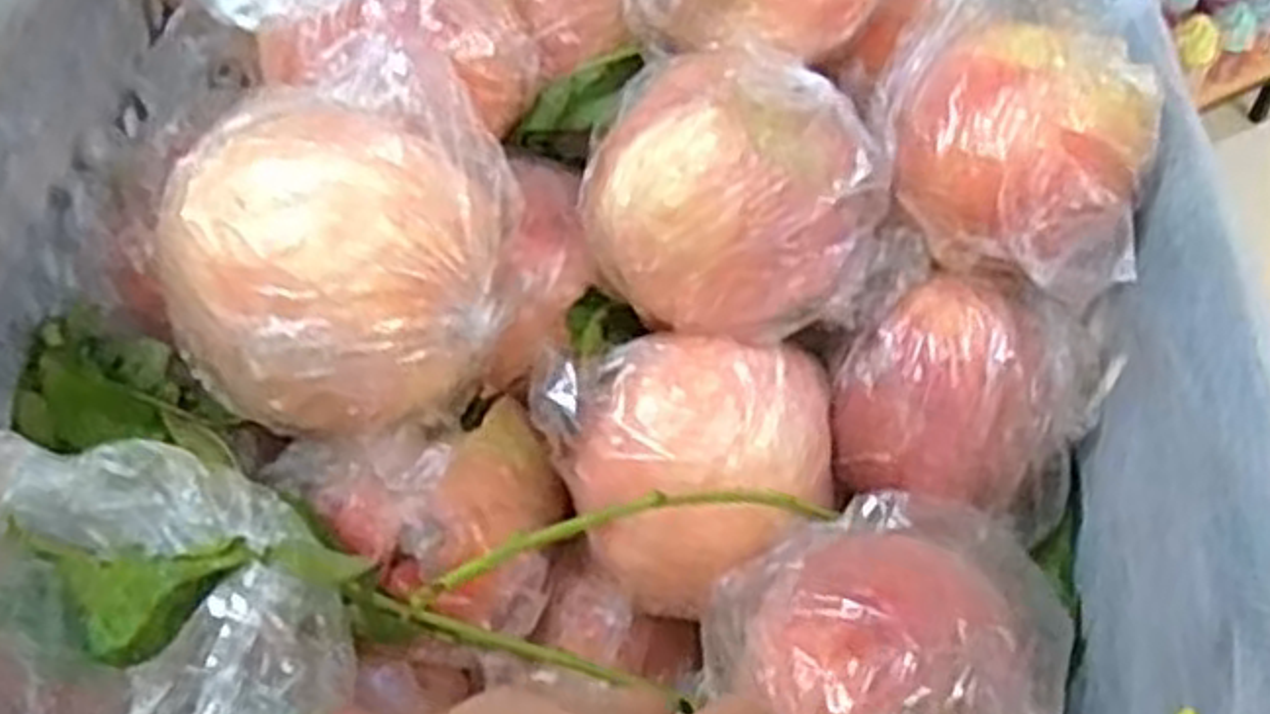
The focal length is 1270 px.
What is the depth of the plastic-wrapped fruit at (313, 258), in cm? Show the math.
Edges: (358, 37), (358, 434)
True span ~ 10.4 cm
Span in pixels = 434 - 37 = 397 px
Depth = focal length * true span / span in pixels = 1270 * 10.4 / 397 = 33.3 cm
